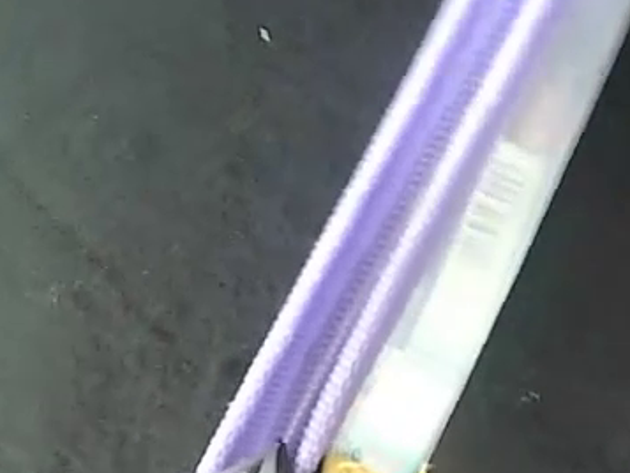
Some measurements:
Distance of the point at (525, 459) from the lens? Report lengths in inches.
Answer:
It's about 9.9 inches away.
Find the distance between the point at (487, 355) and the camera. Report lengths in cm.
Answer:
The point at (487, 355) sits about 25.9 centimetres away.
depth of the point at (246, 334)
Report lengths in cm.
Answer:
Estimated at 30.7 centimetres.
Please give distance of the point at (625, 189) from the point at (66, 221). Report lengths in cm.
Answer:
roughly 23.3 centimetres
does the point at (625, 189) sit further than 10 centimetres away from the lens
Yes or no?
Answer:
Yes
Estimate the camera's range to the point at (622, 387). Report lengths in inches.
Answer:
Around 9.4 inches.
